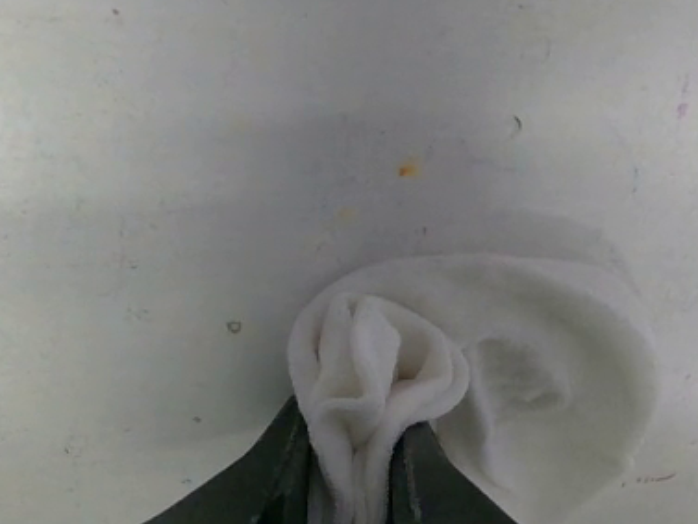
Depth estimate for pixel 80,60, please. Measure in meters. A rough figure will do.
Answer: 0.11
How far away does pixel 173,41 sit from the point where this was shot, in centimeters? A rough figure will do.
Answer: 11
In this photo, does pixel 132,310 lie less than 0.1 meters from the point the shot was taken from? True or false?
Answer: false
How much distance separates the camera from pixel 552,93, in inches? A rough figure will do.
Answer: 5
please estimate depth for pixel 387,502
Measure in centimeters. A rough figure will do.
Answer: 11
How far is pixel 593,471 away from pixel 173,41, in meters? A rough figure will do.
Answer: 0.14
